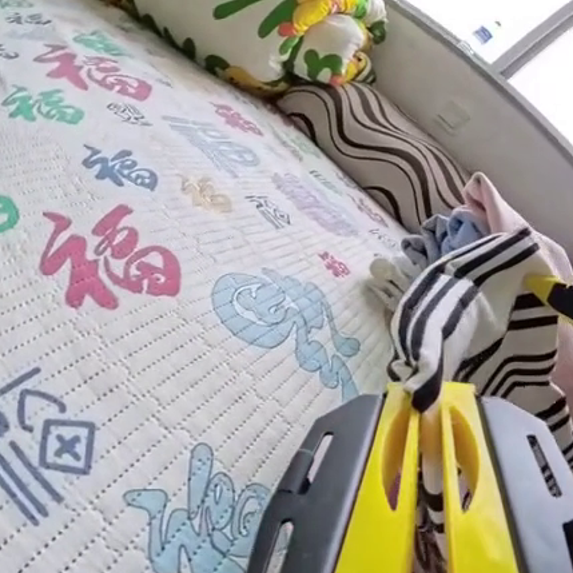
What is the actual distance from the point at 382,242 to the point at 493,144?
758mm

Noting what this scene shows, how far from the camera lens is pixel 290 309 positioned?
37.4 centimetres

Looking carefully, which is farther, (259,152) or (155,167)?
(259,152)

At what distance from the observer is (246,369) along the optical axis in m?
0.28

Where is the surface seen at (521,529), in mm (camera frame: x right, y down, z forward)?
(43, 47, 52)

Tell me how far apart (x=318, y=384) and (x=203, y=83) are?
80.7cm

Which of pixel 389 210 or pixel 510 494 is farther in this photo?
pixel 389 210

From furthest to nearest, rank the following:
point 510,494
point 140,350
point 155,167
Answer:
point 155,167, point 140,350, point 510,494

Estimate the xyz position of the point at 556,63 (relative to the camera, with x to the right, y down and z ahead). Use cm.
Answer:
(92.3, -95.6, 110.3)

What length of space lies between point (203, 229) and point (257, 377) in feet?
0.58

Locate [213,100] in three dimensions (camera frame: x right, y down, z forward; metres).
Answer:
(-0.176, -0.386, 0.777)

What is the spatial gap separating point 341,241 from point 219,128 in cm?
30.2

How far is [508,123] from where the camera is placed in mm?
1093

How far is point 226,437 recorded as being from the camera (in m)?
0.23

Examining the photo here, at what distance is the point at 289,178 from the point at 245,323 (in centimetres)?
41.3

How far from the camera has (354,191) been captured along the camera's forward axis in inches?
35.97

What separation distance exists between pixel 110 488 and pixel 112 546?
0.03 meters

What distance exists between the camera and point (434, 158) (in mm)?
1005

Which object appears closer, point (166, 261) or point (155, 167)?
point (166, 261)

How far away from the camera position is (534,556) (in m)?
0.05

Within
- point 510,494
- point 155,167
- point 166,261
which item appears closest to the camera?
point 510,494

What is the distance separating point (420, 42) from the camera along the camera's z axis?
120.3 cm

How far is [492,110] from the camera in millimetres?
1115
